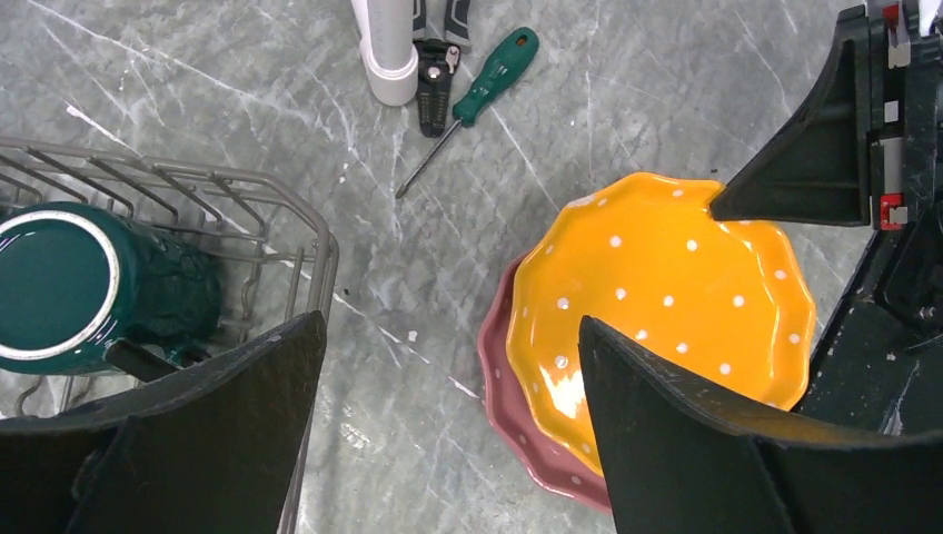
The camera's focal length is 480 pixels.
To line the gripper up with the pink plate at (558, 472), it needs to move 63 millimetres right.
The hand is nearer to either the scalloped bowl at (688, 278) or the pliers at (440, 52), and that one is the scalloped bowl.
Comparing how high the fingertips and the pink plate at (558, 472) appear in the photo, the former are higher.
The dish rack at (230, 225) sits 244 millimetres from the gripper's fingertips.
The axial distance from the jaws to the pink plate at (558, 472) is 13 millimetres.
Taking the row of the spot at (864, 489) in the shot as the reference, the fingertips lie above it.
